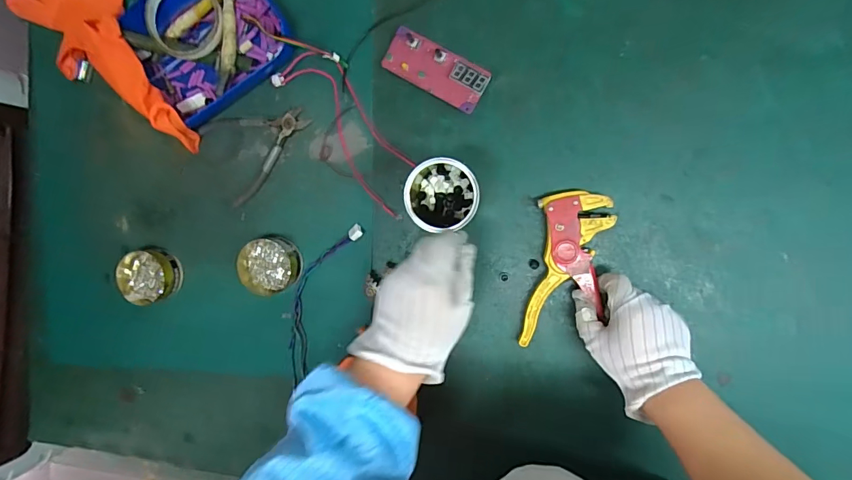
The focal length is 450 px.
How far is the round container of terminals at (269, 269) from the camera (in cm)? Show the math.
Endpoints: (235, 265), (302, 265)
True size ≈ 7.8 cm
Apparent size = 302 − 235 = 67 px
Distance = focal length × true size ÷ apparent size = 450 × 7.8 ÷ 67 = 52.4 cm
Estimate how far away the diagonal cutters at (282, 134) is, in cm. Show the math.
Endpoints: (300, 108), (234, 206)
True size ≈ 13.9 cm
Apparent size = √((300 − 234)² + (206 − 108)²) = 118 px
Distance = focal length × true size ÷ apparent size = 450 × 13.9 ÷ 118 = 53.0 cm
